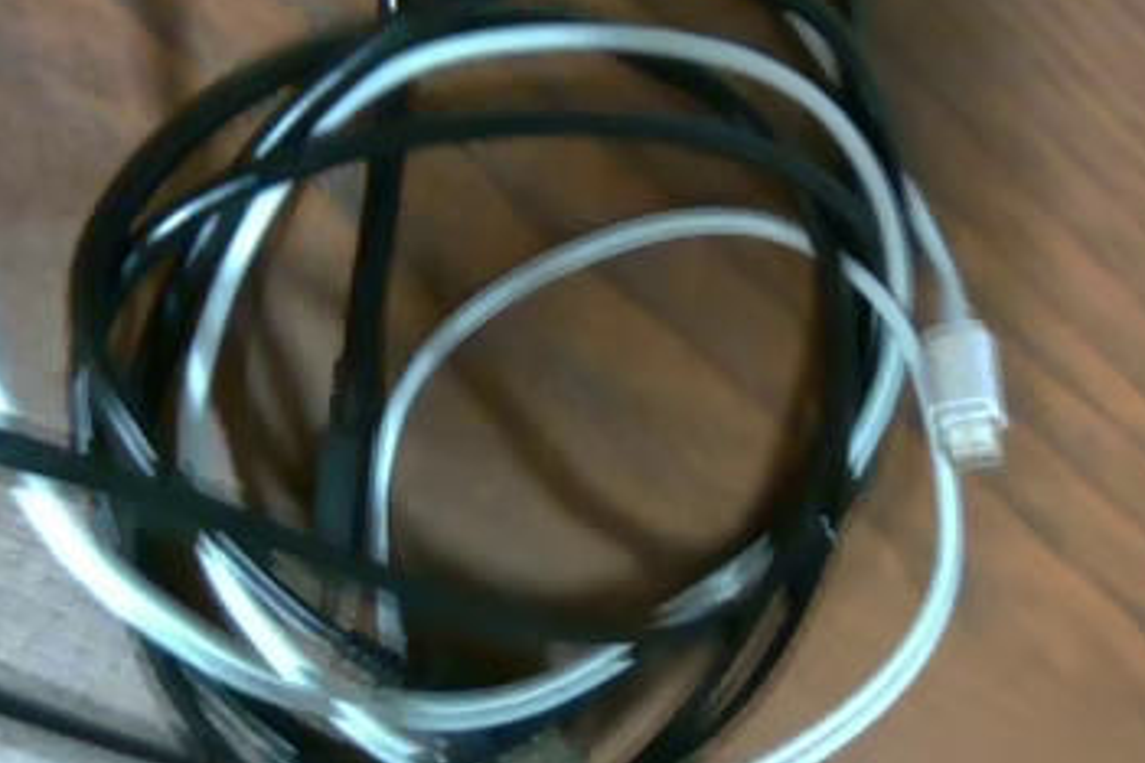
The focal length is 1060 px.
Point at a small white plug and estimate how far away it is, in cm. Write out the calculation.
Position in the image: (970, 418)
Edges: (962, 320), (969, 467)
Size in the image = sqrt((969 - 962)^2 + (467 - 320)^2) = 147 px
Actual size ≈ 2.6 cm
Distance from the camera = focal length * actual size / size in the image = 1060 * 2.6 / 147 = 18.7 cm
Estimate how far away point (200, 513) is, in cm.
14.3
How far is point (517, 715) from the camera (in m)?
0.16
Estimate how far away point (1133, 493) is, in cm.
20.7
